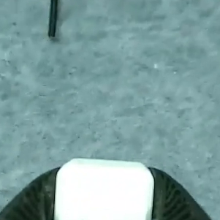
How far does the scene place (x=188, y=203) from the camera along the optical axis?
0.11 m

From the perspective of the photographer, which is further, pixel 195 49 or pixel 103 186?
pixel 195 49

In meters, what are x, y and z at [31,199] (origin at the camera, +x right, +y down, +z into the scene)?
(-0.026, 0.029, 0.109)

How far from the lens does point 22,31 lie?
17.7cm

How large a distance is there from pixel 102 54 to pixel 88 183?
8.7cm

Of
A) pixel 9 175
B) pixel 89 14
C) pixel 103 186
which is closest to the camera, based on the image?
pixel 103 186

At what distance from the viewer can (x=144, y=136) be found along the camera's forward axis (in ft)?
0.60

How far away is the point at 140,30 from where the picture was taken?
0.17 m

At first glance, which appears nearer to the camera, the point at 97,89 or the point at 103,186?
the point at 103,186

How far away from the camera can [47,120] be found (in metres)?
0.19

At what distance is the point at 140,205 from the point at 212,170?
3.65 inches

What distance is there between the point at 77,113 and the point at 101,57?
0.03 meters

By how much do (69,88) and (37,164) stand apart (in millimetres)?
49

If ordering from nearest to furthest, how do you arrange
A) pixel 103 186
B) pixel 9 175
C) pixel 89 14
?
pixel 103 186 < pixel 89 14 < pixel 9 175

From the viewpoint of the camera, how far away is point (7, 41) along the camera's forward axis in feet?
0.59

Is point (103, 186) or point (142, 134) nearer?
point (103, 186)

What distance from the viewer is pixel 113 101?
182 millimetres

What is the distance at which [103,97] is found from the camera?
182 mm

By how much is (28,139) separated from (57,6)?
0.244 feet

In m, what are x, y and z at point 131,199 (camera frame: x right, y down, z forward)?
(0.007, 0.030, 0.108)

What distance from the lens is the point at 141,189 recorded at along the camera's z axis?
0.357ft

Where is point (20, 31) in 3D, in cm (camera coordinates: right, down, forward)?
(-4.7, -4.2, 17.7)
